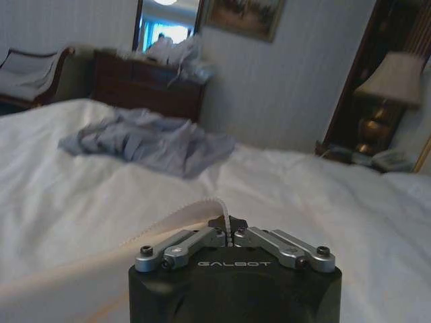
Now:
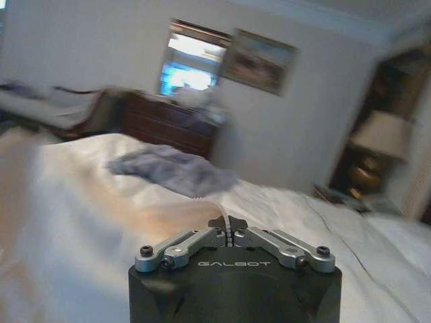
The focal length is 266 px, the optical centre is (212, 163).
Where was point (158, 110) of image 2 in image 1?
[134, 69]
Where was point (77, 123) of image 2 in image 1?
[41, 92]
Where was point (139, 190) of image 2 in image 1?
[107, 176]
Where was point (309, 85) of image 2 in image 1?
[303, 28]
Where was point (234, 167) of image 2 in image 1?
[225, 128]
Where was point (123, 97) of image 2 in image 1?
[91, 57]
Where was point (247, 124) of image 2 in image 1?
[236, 78]
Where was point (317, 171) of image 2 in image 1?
[314, 125]
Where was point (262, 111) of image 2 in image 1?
[252, 62]
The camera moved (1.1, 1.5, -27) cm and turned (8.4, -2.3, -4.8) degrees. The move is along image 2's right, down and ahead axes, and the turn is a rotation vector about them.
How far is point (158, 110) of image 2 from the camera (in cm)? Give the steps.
In image 1: (134, 69)
Lens distortion: small
With the camera's turn undone = (134, 69) rotated by (-8.4, 2.3, 4.8) degrees = (154, 106)
Shift in x = 154 - 158 = -4 px, too small to triangulate
Estimated depth ≈ 306.5 cm
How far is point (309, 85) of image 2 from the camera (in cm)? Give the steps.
In image 1: (303, 28)
Lens distortion: small
With the camera's turn undone = (303, 28) rotated by (-8.4, 2.3, 4.8) degrees = (318, 80)
Shift in x = 318 - 309 = 9 px, too small to triangulate
Estimated depth ≈ 330.9 cm
